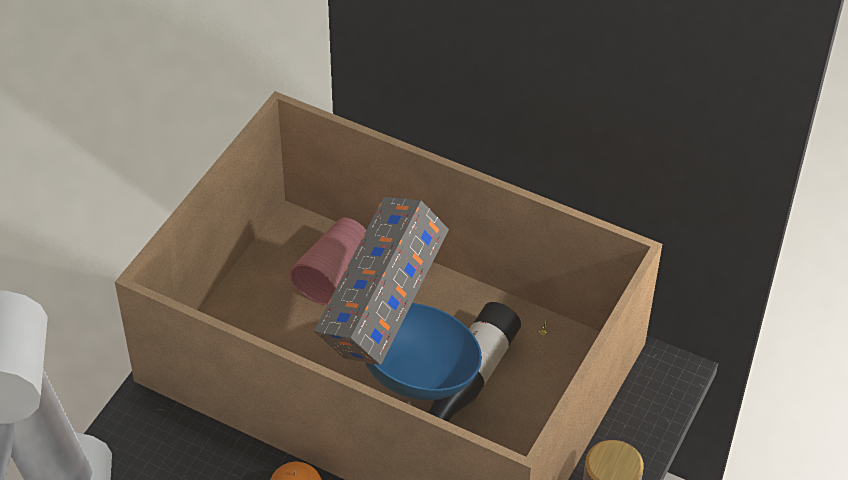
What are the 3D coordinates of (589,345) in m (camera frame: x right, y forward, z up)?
(0.235, 2.497, -0.150)

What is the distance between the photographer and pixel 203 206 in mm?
2416

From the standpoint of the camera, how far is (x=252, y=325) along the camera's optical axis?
8.248ft

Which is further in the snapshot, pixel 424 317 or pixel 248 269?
pixel 248 269

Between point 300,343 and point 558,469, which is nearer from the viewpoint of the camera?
point 558,469

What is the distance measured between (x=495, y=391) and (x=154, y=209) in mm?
1250

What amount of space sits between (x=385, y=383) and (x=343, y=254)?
277 mm

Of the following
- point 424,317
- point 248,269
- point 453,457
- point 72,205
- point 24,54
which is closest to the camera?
point 453,457

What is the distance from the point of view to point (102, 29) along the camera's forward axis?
150.49 inches

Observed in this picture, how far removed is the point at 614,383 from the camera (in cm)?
240.0

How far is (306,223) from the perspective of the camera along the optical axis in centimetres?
264.0

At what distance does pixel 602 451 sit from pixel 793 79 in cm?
55.4

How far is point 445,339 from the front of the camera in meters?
2.416

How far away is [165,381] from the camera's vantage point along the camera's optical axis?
240.7cm

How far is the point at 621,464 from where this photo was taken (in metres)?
2.240

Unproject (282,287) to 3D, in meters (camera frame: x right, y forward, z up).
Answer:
(-0.206, 2.560, -0.069)

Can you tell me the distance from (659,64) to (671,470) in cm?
93.3
